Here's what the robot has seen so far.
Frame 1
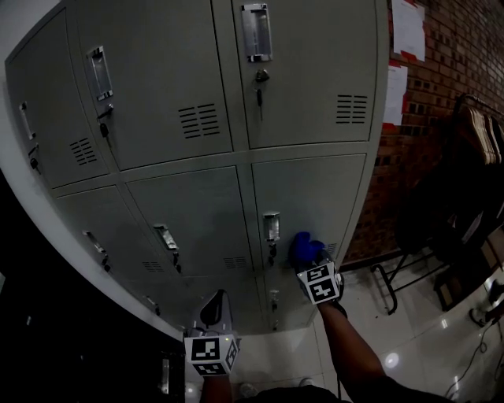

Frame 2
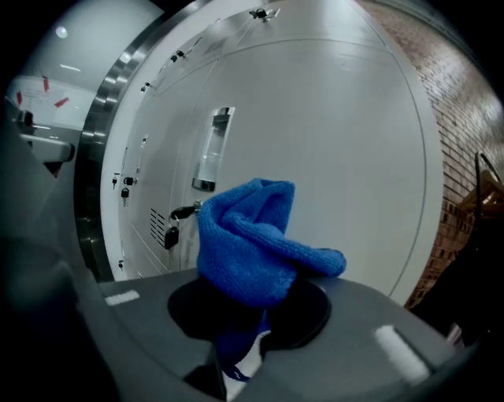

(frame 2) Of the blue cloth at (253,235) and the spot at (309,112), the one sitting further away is the spot at (309,112).
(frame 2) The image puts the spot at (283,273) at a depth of 63mm.
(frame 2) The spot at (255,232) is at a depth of 67mm.
